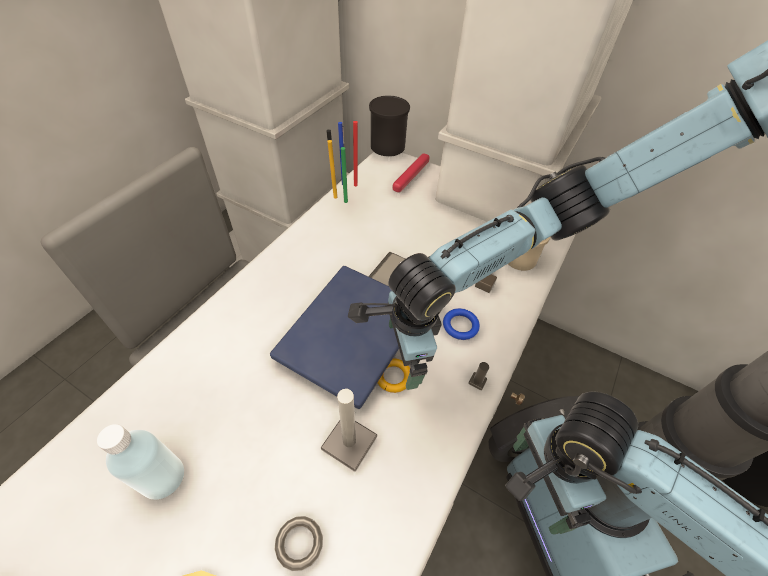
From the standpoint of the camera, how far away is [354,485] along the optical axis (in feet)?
2.219

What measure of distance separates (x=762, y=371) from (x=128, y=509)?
3.108 ft

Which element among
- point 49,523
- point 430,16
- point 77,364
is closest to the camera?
point 49,523

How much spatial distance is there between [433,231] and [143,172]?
135.4 centimetres

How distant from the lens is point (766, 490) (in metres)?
1.338

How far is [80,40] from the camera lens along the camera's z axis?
1366 mm

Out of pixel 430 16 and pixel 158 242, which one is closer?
pixel 158 242

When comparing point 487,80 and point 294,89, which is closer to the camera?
point 487,80

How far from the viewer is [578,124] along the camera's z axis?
1018mm

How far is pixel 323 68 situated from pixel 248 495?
49.25 inches

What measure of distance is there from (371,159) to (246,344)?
2.217 ft

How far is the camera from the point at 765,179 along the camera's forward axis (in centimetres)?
109.8

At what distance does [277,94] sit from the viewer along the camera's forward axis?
4.078 ft

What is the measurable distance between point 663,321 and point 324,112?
142.0 centimetres

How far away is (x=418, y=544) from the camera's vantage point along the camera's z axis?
24.71 inches

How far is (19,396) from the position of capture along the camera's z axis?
1.563 metres

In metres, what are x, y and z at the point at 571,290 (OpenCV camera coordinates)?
(0.733, 0.010, 1.667)

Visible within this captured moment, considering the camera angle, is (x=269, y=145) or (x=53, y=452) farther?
(x=269, y=145)

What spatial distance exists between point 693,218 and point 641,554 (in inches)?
36.17

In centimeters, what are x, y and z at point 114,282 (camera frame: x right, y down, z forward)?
(-61.6, -1.3, 97.4)

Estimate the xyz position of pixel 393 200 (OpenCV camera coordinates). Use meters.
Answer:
(0.025, -0.231, 1.127)

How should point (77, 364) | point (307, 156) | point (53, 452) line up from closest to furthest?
point (53, 452)
point (307, 156)
point (77, 364)

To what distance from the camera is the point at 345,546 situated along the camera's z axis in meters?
0.623
